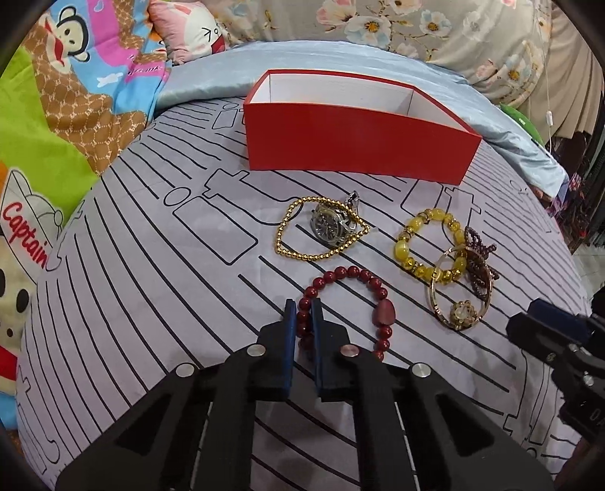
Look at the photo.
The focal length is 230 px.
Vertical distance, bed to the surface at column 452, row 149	4 centimeters
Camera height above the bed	12 centimeters
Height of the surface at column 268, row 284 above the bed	0 centimeters
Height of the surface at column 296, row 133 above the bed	4 centimeters
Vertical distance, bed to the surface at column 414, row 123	6 centimeters
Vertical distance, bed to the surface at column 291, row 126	5 centimeters
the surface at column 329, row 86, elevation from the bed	4 centimeters
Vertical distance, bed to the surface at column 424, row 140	5 centimeters
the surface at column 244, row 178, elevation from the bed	0 centimeters
